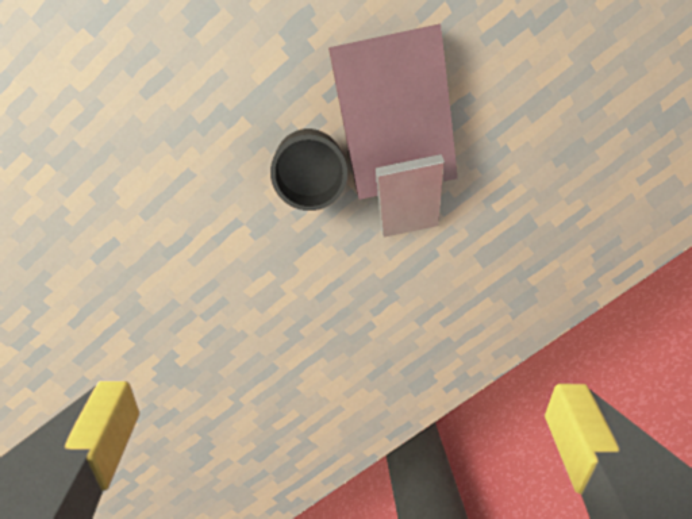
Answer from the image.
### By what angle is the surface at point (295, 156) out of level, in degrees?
0°.

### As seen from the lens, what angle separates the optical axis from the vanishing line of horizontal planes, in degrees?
67°.

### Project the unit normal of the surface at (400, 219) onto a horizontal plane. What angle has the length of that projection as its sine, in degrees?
37°.

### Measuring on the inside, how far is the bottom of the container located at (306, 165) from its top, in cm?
3.0cm.

